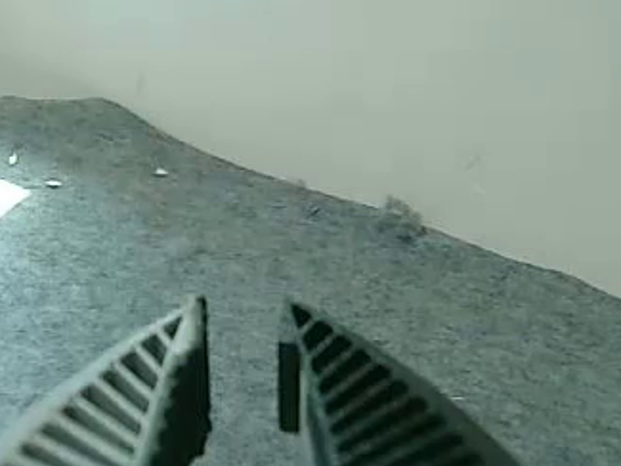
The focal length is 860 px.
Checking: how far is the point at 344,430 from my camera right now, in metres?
around 0.102 metres
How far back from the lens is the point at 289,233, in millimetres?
around 481 millimetres
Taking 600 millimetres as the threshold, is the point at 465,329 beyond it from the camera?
no
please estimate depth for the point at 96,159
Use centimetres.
around 51.6 centimetres
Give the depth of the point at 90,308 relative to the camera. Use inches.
around 15.8 inches
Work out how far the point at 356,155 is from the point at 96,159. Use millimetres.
around 159 millimetres
